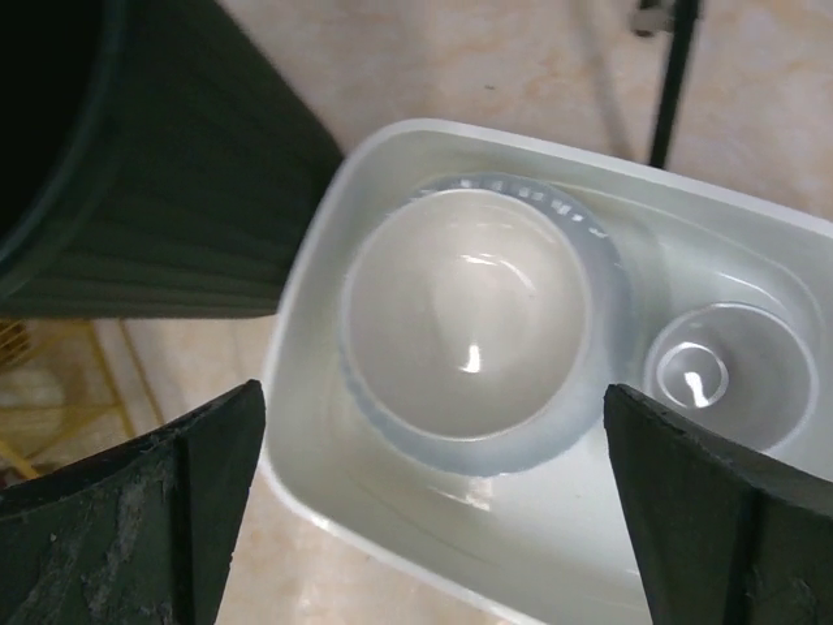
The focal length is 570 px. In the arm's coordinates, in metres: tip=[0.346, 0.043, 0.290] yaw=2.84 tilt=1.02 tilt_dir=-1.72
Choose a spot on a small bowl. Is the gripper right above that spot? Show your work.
Small bowl: pixel (487, 306)
Spot straight below the gripper: (523, 393)
Error right in the picture ~ -0.027 m
Error up in the picture ~ 0.064 m
Picture right, in the arm's axes = (cos(yaw), sin(yaw)) = (cos(2.84), sin(2.84)) = (-0.955, 0.297)
Picture up, in the arm's axes = (-sin(yaw), cos(yaw)) = (-0.297, -0.955)
Move = error right * picture right + error up * picture up = -0.027 * (-0.955, 0.297) + 0.064 * (-0.297, -0.955) = (0.007, -0.069) m
Target = tip + move = (0.346, 0.043) + (0.007, -0.069) = (0.353, -0.026) m
Length of the move = sqrt(0.007**2 + (-0.069)**2) = 0.069 m
Lined up (within 0.02 m)? 0.069 >= 0.02, so no
